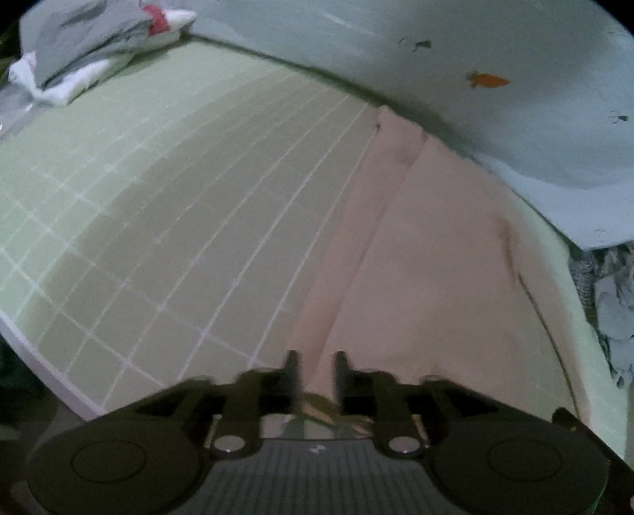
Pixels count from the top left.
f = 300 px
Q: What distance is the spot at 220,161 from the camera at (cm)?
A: 28.0
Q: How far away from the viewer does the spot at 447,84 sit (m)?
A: 0.380
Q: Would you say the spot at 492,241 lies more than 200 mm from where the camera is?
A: Yes
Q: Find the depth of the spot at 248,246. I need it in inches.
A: 9.4
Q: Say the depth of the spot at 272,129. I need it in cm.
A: 33.6
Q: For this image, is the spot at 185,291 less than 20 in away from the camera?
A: Yes
